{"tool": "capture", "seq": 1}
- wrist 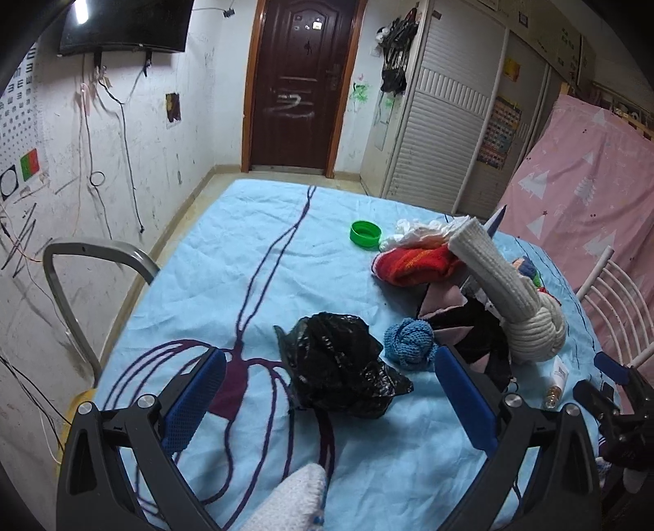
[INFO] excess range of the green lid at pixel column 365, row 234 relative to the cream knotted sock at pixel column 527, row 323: 13.5 cm
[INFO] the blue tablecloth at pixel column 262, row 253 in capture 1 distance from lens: 22.0 cm
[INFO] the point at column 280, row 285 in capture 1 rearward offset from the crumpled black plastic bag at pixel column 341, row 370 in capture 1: 9.0 cm
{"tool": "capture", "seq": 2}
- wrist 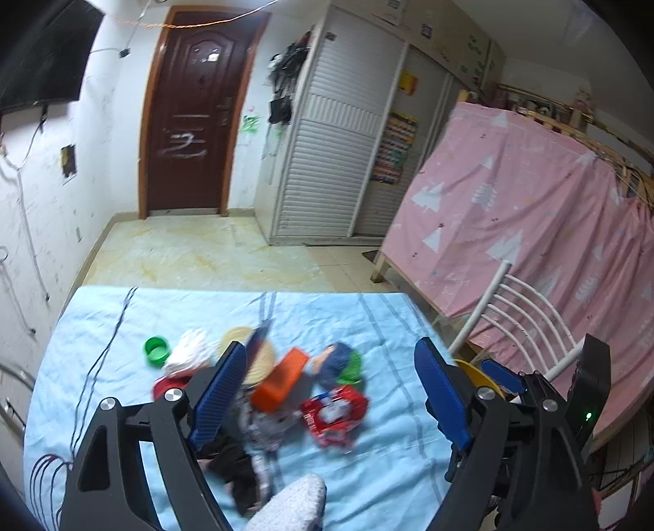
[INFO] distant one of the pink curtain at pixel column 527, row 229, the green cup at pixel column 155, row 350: The pink curtain
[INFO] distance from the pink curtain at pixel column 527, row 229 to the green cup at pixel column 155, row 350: 151.4 cm
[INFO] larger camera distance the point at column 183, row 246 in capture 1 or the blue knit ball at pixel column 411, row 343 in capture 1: The point at column 183, row 246 in capture 1
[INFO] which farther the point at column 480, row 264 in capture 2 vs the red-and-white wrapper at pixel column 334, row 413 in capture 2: The point at column 480, row 264 in capture 2
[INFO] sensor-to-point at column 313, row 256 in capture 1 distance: 22.9 cm
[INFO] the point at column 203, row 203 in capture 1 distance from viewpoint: 170.0 cm
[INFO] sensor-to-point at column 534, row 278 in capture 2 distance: 101.1 cm
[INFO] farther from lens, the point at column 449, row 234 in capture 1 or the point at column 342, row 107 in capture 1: The point at column 342, row 107 in capture 1
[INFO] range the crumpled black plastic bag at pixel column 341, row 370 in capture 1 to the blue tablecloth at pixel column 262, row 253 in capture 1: 14.6 cm
